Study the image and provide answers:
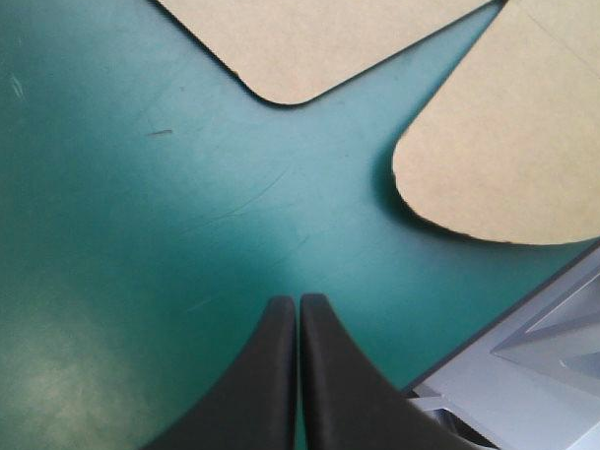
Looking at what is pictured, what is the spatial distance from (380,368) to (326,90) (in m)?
0.106

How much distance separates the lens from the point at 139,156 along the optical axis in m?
0.177

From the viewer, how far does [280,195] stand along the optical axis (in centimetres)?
18.2

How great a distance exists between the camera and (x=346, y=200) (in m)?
0.185

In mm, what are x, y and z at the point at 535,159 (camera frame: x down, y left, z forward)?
(-26, -91, 189)

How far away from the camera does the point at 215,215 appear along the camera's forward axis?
180mm

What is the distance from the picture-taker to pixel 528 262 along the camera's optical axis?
18.9 centimetres

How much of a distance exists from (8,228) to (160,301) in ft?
0.193

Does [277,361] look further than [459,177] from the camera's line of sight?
No

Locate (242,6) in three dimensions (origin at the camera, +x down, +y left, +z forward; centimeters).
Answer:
(-8.3, 2.2, 18.1)

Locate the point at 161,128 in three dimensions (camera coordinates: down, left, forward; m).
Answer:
(-0.036, 0.051, 0.178)

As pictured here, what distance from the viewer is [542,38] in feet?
0.630

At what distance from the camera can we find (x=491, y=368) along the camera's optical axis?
0.479m

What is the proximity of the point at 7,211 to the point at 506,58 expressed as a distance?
0.195 metres

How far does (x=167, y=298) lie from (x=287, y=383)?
105 millimetres

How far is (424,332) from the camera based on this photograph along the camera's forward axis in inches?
7.28

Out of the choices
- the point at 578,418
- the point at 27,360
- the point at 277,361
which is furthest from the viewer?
the point at 578,418

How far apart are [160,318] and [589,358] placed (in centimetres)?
35.5

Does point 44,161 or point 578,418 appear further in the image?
point 578,418

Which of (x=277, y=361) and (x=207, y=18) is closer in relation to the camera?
(x=277, y=361)

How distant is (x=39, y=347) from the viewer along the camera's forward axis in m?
0.173

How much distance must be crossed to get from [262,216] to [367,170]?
44 millimetres

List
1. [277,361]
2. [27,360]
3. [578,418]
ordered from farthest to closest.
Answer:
[578,418], [27,360], [277,361]
